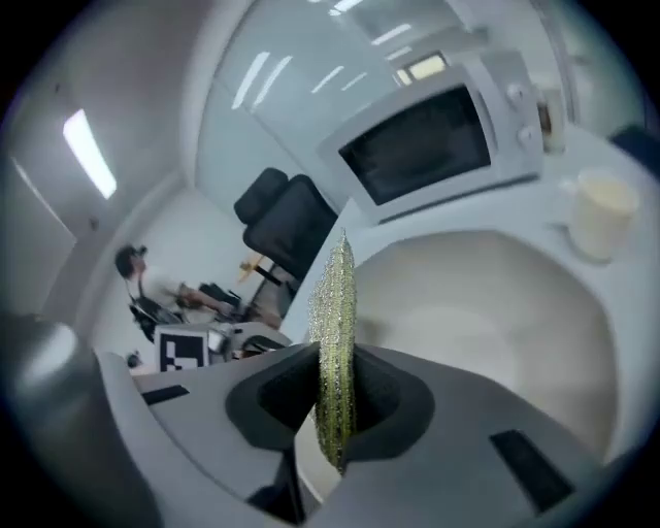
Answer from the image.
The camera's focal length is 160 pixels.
Of the spot at pixel <422, 139> and the spot at pixel <444, 310>, the lower depth value goes to the spot at pixel <444, 310>.
Relative to the camera, the spot at pixel <425, 301> sits at a depth of 20.3 centimeters.
Between the spot at pixel <300, 135> and the spot at pixel <339, 371>, the greater distance from the camera belongs to the spot at pixel <300, 135>.
The real-world distance between the spot at pixel <208, 184> and the spot at pixel <422, 139> is approximately 332.4 centimeters.
The camera is separated from the spot at pixel <218, 334> by 16.3 centimeters.
The range from the camera to the spot at pixel <208, 184> is 217.8 centimeters.
